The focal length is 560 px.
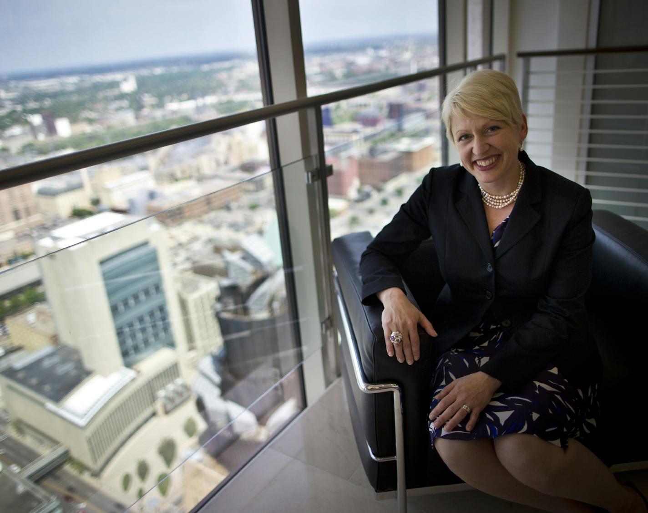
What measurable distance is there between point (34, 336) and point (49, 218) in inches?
44.3

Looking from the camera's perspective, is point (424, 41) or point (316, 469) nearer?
point (316, 469)

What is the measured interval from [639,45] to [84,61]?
384 centimetres

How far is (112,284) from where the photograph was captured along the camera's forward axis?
1435mm

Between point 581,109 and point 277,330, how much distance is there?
3597 millimetres

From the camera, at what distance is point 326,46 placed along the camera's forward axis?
301 cm

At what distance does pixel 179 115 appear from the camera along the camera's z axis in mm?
2803

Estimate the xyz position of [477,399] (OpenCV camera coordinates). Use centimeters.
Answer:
(39, 36, 141)

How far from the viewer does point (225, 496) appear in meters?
1.93

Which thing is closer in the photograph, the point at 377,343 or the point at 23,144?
the point at 377,343

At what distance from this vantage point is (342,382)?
2.50m

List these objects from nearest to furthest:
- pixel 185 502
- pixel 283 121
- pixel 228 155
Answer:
pixel 185 502
pixel 283 121
pixel 228 155

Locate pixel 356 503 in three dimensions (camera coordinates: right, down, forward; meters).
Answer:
(0.11, 0.81, 1.83)

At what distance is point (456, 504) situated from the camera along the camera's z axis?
1.76 metres

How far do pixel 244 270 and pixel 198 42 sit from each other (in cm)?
132

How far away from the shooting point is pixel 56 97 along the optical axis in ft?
7.34

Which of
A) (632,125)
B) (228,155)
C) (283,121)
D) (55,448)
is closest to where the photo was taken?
(55,448)

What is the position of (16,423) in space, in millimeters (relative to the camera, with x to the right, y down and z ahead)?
(-677, 368, 1229)

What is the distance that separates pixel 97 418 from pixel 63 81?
1468mm

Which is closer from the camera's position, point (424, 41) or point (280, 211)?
point (280, 211)

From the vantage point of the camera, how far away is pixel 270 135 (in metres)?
2.32

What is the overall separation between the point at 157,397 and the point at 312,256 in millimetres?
899

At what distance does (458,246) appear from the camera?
5.30 ft
